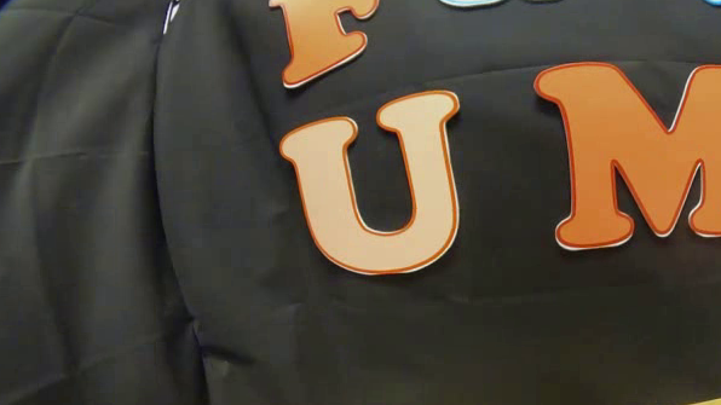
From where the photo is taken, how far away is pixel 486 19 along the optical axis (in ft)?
1.68

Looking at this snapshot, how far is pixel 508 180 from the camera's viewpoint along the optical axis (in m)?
0.49

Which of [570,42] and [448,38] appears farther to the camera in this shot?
[448,38]

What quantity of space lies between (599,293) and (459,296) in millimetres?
202

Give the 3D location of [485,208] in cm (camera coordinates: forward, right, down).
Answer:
(50.7, 16.9, 0.7)

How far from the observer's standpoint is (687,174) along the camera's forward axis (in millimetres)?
380

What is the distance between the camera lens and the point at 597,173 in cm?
43.7

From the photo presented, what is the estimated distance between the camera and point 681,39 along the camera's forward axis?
38.3 cm

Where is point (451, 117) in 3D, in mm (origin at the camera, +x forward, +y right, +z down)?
(529, 121, -139)

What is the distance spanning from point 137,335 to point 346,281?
0.38 meters

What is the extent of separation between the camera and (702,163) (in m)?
0.37

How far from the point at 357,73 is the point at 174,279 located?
508 mm

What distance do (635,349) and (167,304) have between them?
773mm

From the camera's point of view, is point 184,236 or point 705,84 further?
point 184,236

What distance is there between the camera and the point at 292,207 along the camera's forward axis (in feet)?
2.19

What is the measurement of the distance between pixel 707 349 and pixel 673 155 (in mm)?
341

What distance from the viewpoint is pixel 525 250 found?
0.48 meters

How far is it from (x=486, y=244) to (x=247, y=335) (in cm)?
44.7

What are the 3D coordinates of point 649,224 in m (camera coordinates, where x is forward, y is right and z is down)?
(0.405, 0.371, 0.014)

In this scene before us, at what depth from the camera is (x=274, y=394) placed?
617 mm

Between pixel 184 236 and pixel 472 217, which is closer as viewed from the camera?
pixel 472 217
